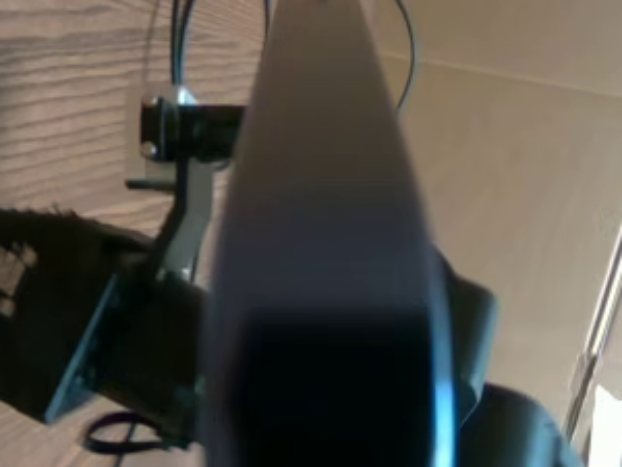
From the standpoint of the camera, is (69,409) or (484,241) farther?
(484,241)

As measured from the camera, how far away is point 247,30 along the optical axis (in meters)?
0.596

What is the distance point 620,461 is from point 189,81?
0.913 m

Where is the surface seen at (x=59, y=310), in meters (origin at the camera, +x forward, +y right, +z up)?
(0.236, -0.088, -0.027)

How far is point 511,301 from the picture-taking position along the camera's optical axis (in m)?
1.036

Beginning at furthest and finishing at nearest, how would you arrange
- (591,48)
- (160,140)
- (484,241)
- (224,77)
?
(484,241), (591,48), (224,77), (160,140)

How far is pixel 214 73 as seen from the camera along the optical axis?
54.9 centimetres

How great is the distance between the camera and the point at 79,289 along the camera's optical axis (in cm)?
23.5

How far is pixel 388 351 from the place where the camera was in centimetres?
4.7

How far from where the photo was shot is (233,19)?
560 mm

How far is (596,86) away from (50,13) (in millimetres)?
809

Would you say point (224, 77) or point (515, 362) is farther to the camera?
point (515, 362)

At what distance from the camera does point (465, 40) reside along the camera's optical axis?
0.992 metres

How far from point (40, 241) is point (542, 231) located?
2.876ft

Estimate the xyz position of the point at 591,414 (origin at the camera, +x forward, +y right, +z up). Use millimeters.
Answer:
(1030, 443, -284)

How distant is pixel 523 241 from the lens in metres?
1.016

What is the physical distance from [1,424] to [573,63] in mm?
869

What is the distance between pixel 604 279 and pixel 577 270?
0.041 meters

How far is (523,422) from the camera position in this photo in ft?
0.864

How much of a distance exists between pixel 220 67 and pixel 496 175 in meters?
0.575

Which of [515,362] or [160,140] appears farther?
[515,362]

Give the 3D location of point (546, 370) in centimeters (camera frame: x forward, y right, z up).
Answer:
(103.9, 37.1, -21.6)

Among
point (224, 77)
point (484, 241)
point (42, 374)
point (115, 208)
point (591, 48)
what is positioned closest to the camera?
point (42, 374)
